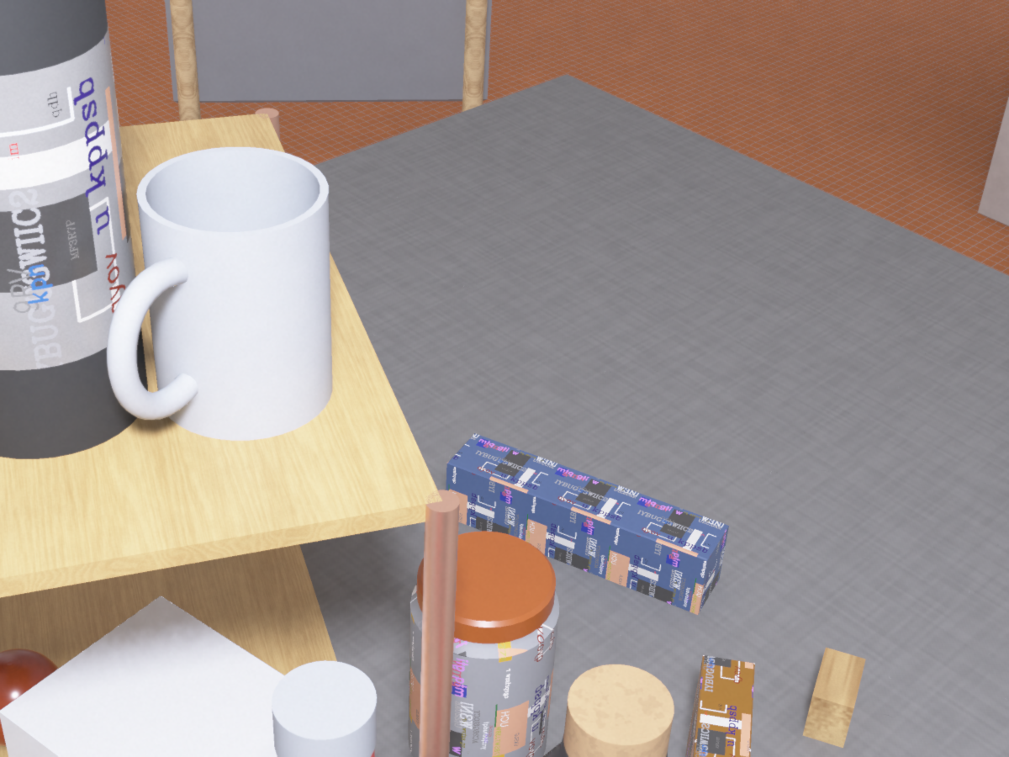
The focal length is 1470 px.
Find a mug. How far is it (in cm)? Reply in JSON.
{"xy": [229, 295], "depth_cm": 51.7}
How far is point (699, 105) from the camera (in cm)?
358.8
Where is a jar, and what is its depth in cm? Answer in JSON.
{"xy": [494, 648], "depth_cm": 70.7}
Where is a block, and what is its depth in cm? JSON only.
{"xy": [834, 697], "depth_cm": 79.5}
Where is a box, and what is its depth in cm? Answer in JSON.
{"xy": [589, 522], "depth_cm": 89.0}
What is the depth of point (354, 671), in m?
0.431
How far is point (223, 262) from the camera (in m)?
0.509
